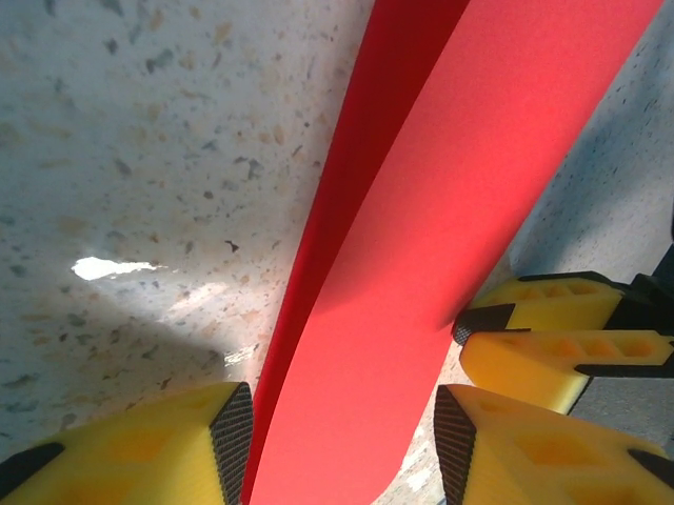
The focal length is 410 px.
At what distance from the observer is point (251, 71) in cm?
6.3

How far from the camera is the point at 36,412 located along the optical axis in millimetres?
68

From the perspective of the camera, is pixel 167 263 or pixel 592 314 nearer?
pixel 167 263

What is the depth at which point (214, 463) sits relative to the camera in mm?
69

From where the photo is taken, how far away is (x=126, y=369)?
7.5 cm

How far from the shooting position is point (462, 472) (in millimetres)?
74

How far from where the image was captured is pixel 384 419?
16.1cm

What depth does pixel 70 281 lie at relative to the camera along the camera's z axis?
61 millimetres

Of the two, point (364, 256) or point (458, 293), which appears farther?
point (458, 293)

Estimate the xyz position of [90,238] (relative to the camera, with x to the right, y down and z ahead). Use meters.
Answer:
(-0.036, -0.002, 0.060)

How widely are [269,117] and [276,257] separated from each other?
0.096ft

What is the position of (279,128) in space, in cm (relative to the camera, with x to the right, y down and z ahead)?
(-1.0, -2.2, 7.2)

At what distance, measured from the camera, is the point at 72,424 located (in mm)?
74

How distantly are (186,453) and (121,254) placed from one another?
3.2cm

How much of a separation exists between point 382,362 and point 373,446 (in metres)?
0.057

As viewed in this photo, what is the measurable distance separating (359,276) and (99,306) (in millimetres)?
56

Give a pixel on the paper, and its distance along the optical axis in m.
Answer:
[421, 231], 0.109 m

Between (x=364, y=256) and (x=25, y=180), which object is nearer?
(x=25, y=180)
